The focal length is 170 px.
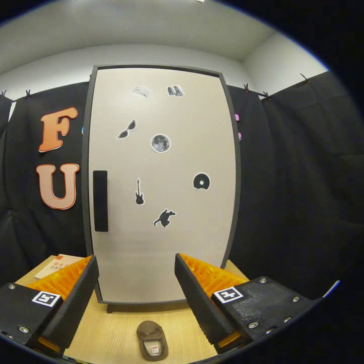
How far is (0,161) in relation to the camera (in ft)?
2.162

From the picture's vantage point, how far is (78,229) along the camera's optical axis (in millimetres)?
832

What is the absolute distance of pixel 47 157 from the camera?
79.5 cm

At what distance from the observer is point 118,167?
33.8 centimetres

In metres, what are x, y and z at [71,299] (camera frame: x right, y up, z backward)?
(-0.055, -0.078, -0.054)

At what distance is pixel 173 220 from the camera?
1.225 ft

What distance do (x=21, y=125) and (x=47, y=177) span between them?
59.0 cm

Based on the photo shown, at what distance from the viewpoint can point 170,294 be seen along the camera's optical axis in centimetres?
38.9

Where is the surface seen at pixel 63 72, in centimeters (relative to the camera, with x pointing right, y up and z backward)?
(-85.3, 108.8, -81.2)

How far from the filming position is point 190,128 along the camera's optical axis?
0.380m

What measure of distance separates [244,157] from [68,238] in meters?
1.297

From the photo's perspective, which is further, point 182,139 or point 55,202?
point 55,202

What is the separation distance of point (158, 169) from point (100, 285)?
15.73 inches

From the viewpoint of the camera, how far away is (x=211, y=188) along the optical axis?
39.5cm

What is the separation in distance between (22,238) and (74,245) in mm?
469

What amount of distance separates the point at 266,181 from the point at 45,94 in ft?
5.840

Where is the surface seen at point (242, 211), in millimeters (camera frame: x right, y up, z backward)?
(411, -206, -1027)

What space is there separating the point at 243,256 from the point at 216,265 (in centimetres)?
78.1

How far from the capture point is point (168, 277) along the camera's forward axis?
0.381 m

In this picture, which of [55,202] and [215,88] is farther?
[55,202]

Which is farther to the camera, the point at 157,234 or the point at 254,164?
the point at 254,164
